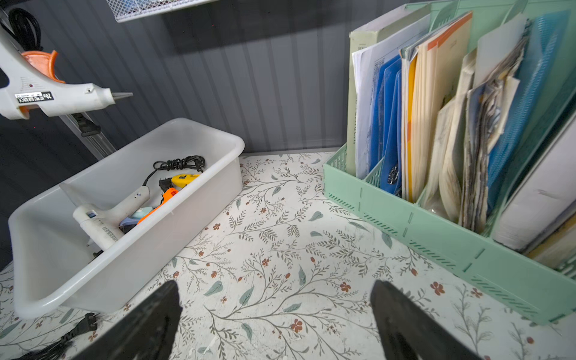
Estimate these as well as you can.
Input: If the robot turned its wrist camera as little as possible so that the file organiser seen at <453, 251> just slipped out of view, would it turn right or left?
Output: Left
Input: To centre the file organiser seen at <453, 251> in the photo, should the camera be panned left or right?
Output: Right
